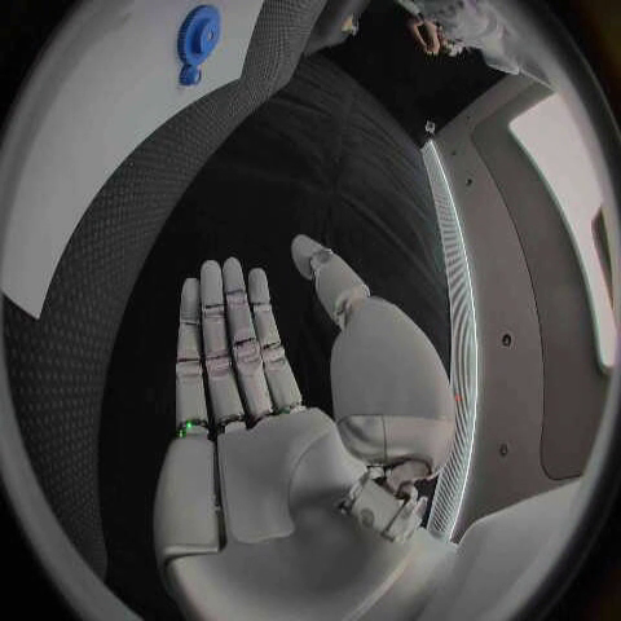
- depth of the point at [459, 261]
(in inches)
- 52.5in
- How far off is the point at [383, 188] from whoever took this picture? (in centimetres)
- 111.0cm
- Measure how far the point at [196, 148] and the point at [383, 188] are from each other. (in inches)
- 50.5in
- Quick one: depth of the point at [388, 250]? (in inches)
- 38.6in
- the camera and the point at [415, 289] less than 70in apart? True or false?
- True
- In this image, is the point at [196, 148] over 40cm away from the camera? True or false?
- False
